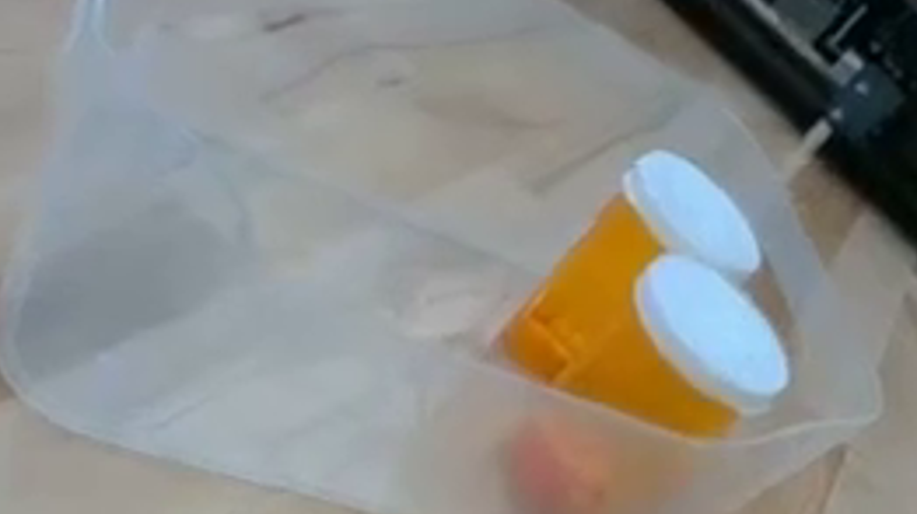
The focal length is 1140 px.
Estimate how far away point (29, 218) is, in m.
0.257
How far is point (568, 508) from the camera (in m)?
0.273
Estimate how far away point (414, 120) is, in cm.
40.4
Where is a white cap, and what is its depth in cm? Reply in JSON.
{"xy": [705, 326], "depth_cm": 27.5}
